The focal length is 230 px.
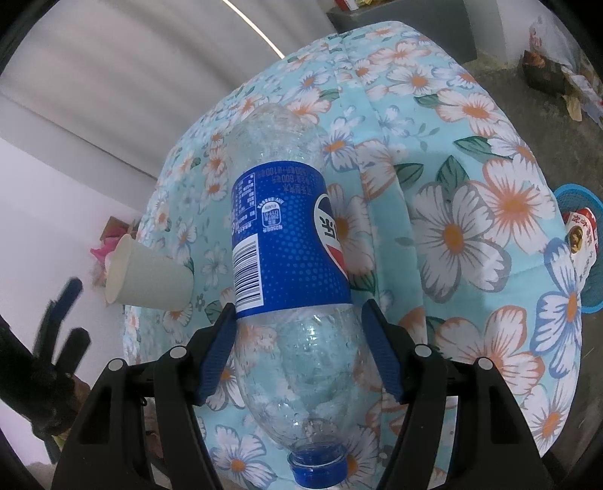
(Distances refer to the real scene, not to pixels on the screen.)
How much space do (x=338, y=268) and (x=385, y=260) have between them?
3.8 cm

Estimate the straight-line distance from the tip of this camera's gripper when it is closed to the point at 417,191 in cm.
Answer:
11.1

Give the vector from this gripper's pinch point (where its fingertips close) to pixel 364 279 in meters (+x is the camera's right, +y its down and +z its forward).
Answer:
(0.038, -0.018, 0.006)

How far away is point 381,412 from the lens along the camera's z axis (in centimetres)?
10.6

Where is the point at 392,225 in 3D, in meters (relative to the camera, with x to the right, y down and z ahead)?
(0.060, -0.015, 0.138)

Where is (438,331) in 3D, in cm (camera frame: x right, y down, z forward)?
(7.8, 4.6, 10.7)

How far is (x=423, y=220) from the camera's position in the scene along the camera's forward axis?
0.437ft

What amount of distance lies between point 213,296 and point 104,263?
1.45 meters

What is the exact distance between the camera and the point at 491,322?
9.1cm

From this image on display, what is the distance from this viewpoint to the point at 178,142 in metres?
0.50

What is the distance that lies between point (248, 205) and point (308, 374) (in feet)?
0.29

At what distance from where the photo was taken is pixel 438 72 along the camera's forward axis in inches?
6.06

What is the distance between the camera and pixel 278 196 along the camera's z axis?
11.5 cm

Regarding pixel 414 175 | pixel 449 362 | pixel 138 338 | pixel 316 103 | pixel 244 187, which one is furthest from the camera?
pixel 138 338

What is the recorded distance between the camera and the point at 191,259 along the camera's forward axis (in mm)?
263

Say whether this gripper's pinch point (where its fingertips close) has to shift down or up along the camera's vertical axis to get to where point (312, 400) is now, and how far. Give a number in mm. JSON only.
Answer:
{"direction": "down", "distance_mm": 34}

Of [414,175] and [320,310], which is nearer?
[320,310]

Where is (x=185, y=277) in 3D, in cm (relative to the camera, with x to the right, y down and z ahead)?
(-12.7, 3.2, 23.5)

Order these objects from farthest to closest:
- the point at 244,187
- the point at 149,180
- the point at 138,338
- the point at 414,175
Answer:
the point at 149,180 > the point at 138,338 > the point at 414,175 > the point at 244,187

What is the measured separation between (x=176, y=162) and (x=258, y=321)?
0.45 m

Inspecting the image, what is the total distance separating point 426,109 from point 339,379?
0.21 meters

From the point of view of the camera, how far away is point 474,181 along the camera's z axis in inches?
4.64

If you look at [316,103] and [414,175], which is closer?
[414,175]

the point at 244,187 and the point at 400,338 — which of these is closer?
the point at 400,338

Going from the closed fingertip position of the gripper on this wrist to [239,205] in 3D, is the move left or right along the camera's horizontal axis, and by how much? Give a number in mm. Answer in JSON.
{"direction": "left", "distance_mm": 35}

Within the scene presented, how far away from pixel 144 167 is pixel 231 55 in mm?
960

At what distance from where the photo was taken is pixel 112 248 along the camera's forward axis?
41.98 inches
